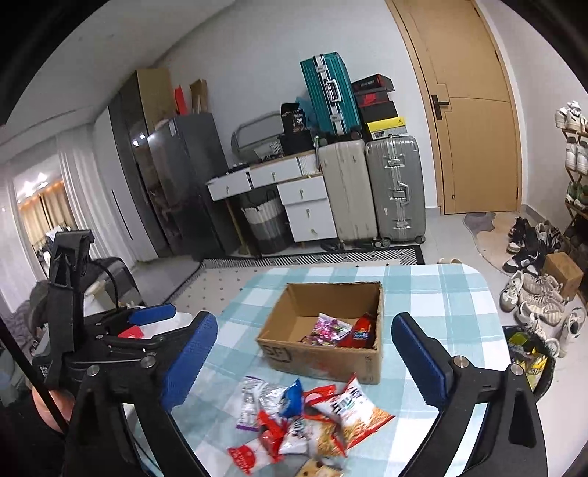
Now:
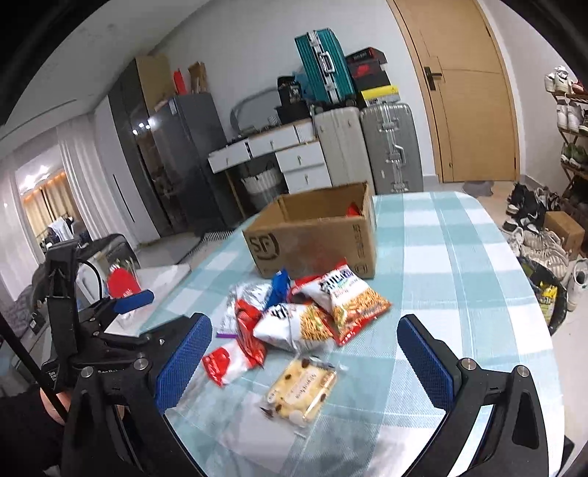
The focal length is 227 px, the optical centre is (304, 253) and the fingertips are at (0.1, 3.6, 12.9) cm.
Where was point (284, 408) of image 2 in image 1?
out of view
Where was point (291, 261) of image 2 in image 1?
[303, 368]
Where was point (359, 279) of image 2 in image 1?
[366, 399]
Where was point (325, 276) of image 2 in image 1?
[336, 399]
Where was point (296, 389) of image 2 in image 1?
out of view
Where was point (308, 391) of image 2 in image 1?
out of view
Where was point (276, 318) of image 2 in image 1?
[296, 437]
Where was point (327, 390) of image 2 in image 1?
out of view
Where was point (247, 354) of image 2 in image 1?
[271, 454]
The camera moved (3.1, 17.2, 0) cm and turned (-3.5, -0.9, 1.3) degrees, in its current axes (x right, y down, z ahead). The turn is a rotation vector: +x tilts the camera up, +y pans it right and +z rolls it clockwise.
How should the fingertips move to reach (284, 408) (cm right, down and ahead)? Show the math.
Same point in image 1: out of view, so can't triangulate
Depth by eye ≈ 19.9 cm
Right of the camera ≈ -2.1 cm
Down from the camera ≈ 16.5 cm
Offset = (right, down, depth) - fingertips = (-2.1, 16.5, 19.9) - (0.1, 3.6, 12.9) = (-2.2, 12.9, 7.0) cm
Is that point where the fingertips would close? no
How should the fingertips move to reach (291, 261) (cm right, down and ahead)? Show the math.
Same point in image 1: (303, 368)
Lens distortion: too large to triangulate
Depth by eye ≈ 39.3 cm
Right of the camera ≈ -2.4 cm
Down from the camera ≈ 1.3 cm
Offset = (right, down, depth) - fingertips = (-2.4, 1.3, 39.3) - (0.1, 3.6, 12.9) = (-2.5, -2.3, 26.4) cm
Is that point where the fingertips would close? no
